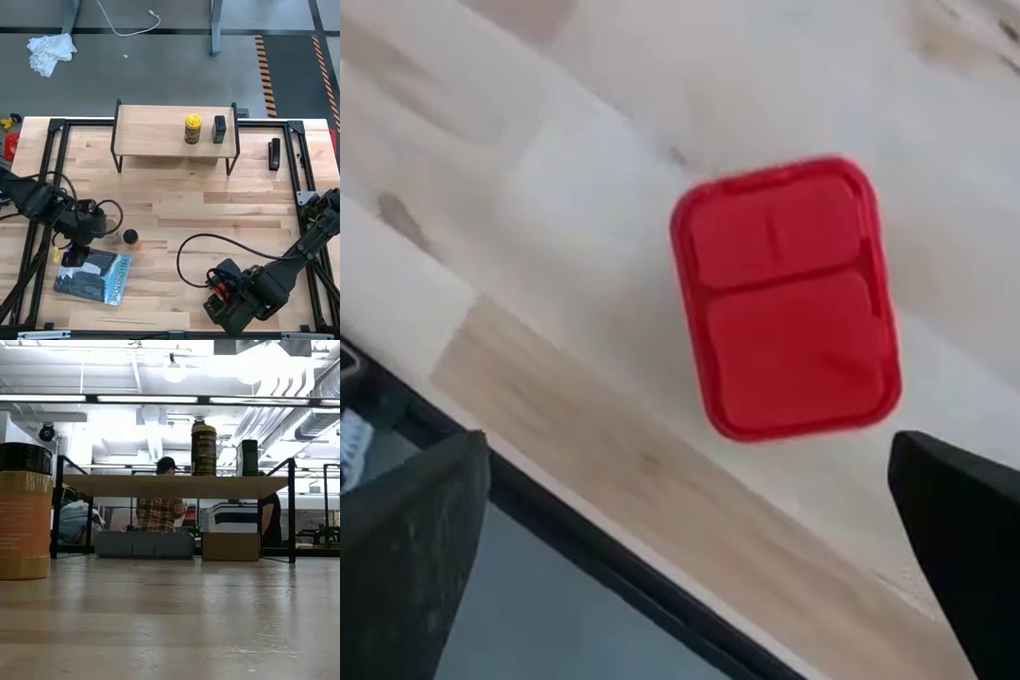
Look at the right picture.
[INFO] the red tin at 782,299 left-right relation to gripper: right
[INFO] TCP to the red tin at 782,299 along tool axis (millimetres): 48
